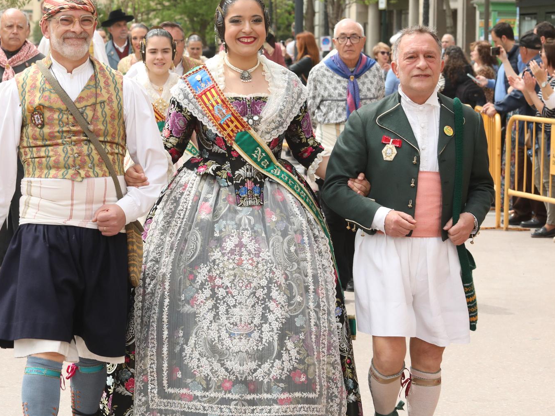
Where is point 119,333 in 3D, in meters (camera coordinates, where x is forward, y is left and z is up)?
(4.34, 0.60, -0.48)

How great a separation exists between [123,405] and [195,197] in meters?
0.87

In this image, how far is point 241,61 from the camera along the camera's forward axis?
4.74 meters

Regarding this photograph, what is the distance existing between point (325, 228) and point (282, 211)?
8.6 inches

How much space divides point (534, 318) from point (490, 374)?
5.16 feet

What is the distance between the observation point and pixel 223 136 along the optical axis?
15.2ft

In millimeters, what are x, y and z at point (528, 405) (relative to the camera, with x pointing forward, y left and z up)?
(5691, -1260, -993)

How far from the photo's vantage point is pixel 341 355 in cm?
453

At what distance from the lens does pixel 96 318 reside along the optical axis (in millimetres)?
4311

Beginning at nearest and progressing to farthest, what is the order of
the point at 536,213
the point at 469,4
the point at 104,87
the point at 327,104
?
the point at 104,87 → the point at 327,104 → the point at 536,213 → the point at 469,4

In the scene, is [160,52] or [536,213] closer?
[160,52]

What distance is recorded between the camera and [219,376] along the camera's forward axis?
4.32 meters

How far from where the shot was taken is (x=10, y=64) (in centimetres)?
756

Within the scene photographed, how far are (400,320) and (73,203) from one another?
1.34 meters

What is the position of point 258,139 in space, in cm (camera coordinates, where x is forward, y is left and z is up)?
(461, 8, 28)

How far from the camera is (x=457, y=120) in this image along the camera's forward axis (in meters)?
4.59

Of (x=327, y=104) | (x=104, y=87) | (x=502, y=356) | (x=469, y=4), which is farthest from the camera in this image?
(x=469, y=4)

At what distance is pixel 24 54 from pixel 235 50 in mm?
3429

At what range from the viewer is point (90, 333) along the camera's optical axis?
4.30m

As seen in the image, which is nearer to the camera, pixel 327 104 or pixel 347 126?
pixel 347 126

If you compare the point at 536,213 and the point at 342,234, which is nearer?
the point at 342,234

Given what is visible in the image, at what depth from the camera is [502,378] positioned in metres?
6.20

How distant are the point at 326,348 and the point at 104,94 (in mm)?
1312
